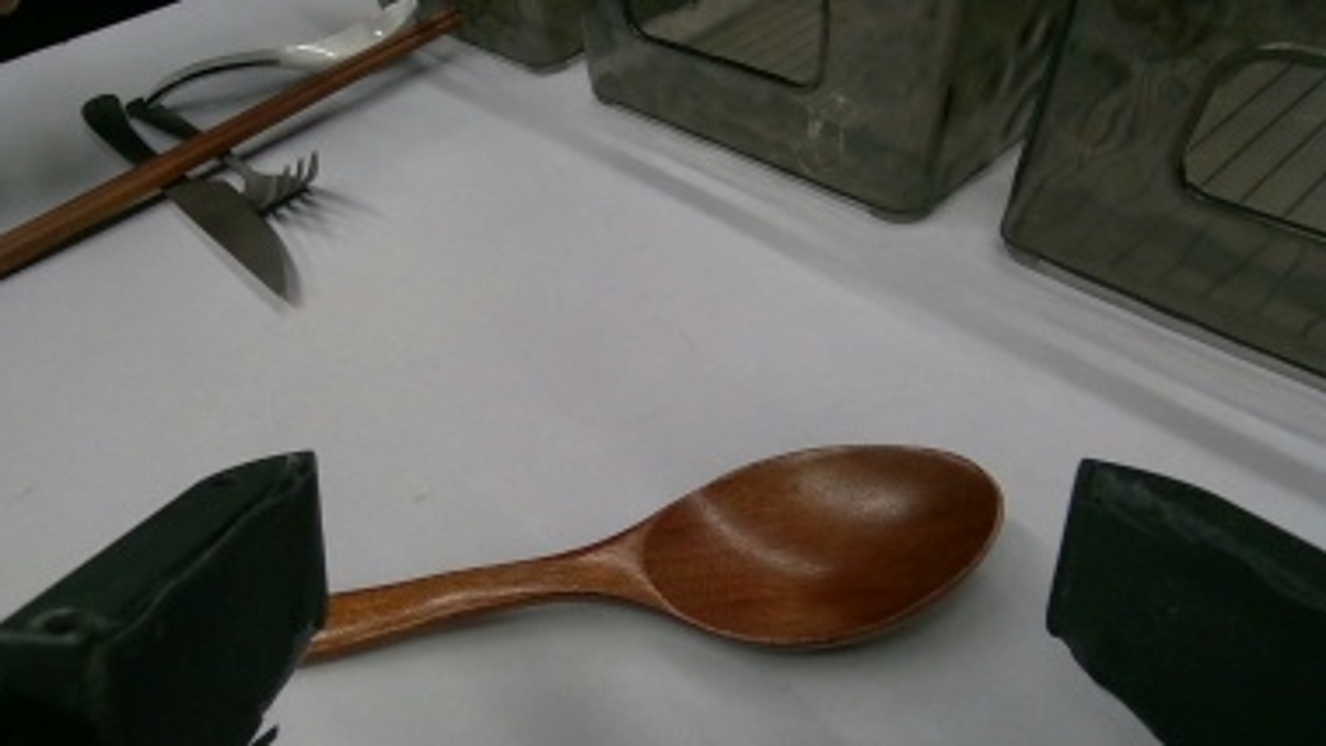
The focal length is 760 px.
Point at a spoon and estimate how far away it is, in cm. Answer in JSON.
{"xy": [834, 534], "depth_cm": 14.1}
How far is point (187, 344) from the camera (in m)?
0.234
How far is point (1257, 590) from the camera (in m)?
0.065
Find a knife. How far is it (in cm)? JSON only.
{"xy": [208, 201], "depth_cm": 28.3}
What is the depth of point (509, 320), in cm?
21.7
